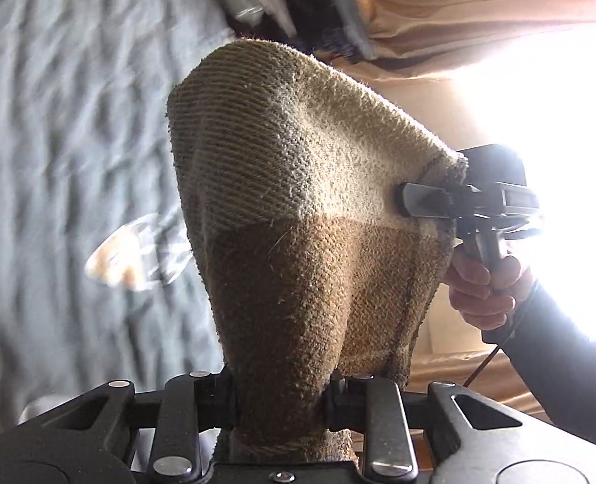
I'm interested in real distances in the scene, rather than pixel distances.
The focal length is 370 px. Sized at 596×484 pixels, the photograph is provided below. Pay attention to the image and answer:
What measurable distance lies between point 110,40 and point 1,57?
4.38 inches

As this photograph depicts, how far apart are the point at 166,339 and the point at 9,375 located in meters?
0.129

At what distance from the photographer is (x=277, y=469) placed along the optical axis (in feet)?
0.199

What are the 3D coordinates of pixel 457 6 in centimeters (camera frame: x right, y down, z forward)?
(63.3, -93.6, 116.2)

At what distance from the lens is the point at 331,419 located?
0.100 m

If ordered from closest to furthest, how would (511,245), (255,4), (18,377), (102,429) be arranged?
1. (102,429)
2. (18,377)
3. (511,245)
4. (255,4)

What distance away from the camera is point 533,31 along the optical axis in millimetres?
1064

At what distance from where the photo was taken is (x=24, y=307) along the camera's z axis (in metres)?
0.167

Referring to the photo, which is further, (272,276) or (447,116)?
(447,116)

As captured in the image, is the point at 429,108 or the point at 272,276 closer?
the point at 272,276

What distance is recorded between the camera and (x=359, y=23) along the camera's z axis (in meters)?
0.604

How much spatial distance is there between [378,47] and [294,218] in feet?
4.713

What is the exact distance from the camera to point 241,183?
95 millimetres

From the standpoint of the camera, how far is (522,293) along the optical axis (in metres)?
0.296

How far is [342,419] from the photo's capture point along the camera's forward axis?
9.9 centimetres

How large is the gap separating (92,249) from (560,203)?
4.724ft

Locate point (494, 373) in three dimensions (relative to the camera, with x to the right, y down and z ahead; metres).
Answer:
(0.615, 0.395, 0.992)

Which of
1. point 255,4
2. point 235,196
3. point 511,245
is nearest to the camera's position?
point 235,196

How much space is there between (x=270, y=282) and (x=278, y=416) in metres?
0.039

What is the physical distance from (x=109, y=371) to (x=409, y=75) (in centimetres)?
133.6

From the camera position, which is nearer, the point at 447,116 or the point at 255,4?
the point at 255,4

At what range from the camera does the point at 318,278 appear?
0.328ft

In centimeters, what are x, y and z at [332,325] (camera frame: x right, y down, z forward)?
(1.0, 2.4, 10.4)
